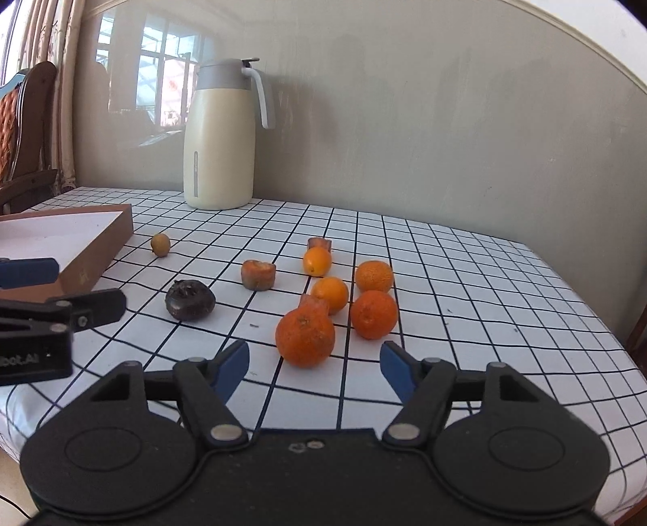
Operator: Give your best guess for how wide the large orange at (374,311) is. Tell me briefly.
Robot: The large orange at (374,311) measures 0.039 meters across.
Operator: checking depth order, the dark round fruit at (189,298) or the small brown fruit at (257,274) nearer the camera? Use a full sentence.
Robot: Measured from the camera, the closer of the dark round fruit at (189,298) and the small brown fruit at (257,274) is the dark round fruit.
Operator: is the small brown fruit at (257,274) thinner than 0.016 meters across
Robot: no
